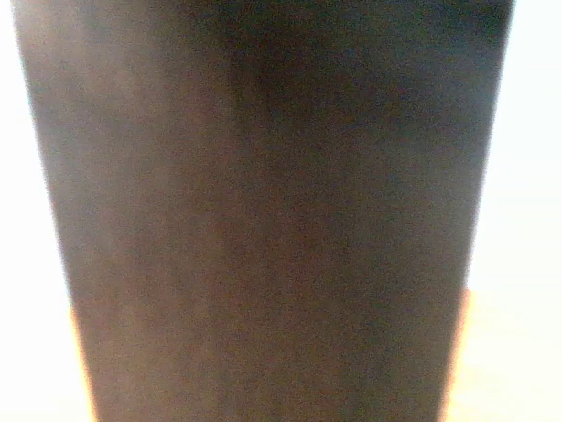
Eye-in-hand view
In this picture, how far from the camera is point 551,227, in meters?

approximately 0.496 meters

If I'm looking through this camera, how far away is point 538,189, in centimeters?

approximately 47.8 centimeters

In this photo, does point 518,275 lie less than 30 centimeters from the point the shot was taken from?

no

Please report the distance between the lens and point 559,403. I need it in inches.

approximately 16.4 inches

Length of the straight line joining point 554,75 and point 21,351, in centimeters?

approximately 81.9 centimeters

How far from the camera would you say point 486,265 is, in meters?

approximately 0.565 meters

